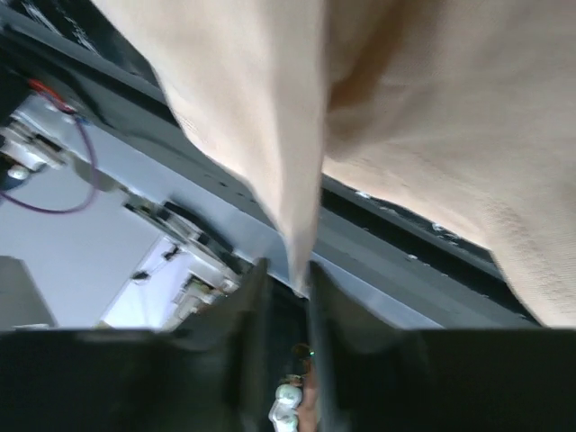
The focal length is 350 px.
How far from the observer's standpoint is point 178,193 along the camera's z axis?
1.642 ft

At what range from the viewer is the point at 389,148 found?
0.143m

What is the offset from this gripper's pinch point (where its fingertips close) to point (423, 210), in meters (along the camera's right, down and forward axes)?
(0.064, -0.024, 0.018)

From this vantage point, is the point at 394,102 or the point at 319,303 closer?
the point at 319,303

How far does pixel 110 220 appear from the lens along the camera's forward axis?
2060 mm

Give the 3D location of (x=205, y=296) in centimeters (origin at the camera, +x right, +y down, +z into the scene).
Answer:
(-25.0, 22.3, 102.6)

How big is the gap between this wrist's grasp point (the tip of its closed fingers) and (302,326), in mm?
956

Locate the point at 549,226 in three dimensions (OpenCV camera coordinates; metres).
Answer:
(0.093, 0.002, 0.126)

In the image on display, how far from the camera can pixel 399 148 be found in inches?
5.47

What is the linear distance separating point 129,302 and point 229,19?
287.5cm

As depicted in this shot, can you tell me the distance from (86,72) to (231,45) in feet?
0.687

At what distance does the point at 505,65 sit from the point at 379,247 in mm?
165

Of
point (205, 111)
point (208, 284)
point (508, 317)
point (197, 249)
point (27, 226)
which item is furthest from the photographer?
point (27, 226)

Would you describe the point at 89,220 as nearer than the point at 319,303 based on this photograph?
No

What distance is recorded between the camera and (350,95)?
0.123 m

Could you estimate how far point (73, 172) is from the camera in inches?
80.69

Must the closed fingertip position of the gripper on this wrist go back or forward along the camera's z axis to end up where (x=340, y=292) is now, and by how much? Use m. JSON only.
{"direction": "back", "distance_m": 0.046}

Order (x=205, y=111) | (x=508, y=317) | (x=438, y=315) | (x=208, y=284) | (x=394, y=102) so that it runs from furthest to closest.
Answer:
(x=208, y=284) → (x=438, y=315) → (x=508, y=317) → (x=205, y=111) → (x=394, y=102)

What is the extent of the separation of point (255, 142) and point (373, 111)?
0.052m

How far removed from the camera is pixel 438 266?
0.222m

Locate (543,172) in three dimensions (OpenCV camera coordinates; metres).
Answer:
(0.078, -0.015, 0.109)

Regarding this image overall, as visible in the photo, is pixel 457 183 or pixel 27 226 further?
pixel 27 226

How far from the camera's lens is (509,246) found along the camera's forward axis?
0.140 metres

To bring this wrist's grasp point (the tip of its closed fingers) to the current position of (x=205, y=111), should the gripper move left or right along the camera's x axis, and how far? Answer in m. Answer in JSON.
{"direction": "left", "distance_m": 0.038}

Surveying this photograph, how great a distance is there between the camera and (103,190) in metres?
2.047

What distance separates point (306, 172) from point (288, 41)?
0.043 m
